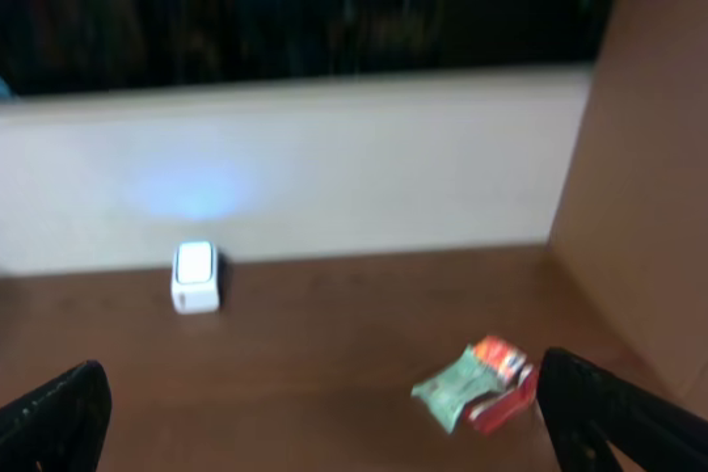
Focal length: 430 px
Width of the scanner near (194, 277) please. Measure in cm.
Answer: 9.5cm
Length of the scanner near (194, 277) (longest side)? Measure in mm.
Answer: 151mm
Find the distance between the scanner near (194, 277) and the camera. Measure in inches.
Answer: 33.1in
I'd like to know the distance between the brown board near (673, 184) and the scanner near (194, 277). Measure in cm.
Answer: 81.1cm
